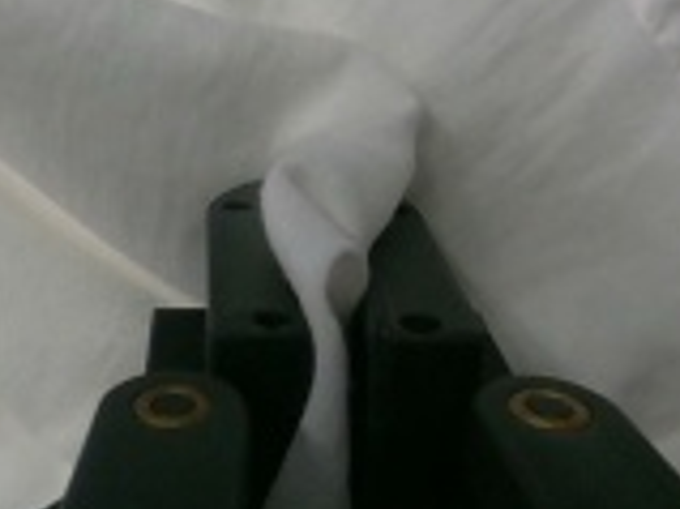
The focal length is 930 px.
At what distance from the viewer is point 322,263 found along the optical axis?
92mm

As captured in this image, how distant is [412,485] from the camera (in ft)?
0.277

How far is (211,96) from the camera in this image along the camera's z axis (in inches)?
6.24

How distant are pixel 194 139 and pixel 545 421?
9.4 cm

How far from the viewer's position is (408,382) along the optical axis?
82 mm

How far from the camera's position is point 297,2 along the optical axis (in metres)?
0.170

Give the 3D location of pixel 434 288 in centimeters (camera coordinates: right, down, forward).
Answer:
(0.9, 0.3, 9.1)

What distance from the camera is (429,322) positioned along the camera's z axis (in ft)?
0.280

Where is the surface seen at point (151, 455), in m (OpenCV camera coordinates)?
(-0.014, 0.015, 0.069)

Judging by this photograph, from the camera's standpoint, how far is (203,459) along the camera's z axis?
0.069m

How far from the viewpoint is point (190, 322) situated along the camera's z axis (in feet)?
0.316

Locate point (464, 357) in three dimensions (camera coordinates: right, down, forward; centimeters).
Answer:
(1.0, 0.9, 8.3)

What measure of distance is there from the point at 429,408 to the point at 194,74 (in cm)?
9.3

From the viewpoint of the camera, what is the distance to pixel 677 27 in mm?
150
